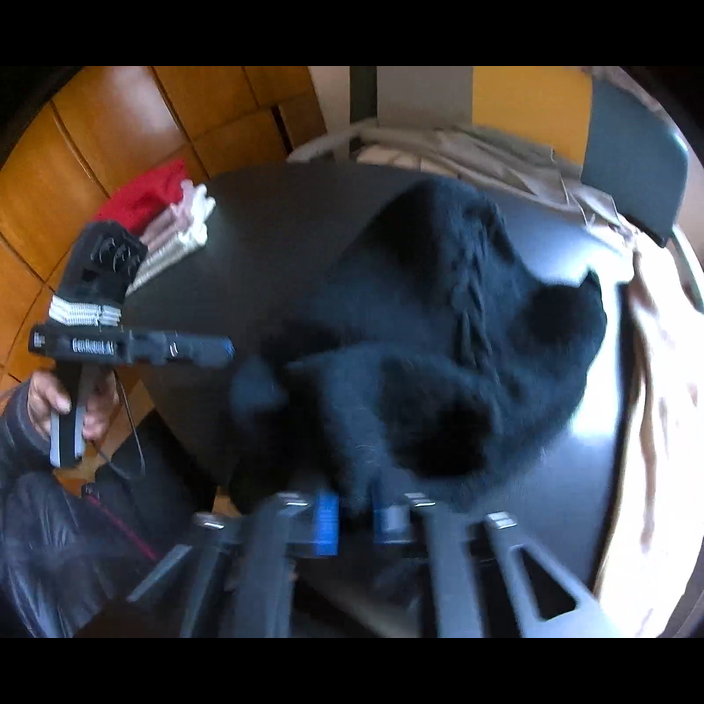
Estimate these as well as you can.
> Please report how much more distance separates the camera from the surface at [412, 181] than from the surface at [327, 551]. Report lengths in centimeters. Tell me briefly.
Depth difference is 31.4 cm.
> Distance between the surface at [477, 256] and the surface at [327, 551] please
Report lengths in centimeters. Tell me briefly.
Around 22.4 cm.
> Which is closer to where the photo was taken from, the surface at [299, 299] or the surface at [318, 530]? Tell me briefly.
The surface at [318, 530].
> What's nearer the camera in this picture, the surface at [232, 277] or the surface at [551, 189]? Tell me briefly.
The surface at [232, 277] sits closer.
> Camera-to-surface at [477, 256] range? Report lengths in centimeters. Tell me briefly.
About 19.3 cm.
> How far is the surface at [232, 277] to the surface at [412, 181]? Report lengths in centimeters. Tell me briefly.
Estimated: 34.3 cm.
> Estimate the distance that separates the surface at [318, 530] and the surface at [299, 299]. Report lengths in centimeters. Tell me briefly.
Roughly 25.2 cm.
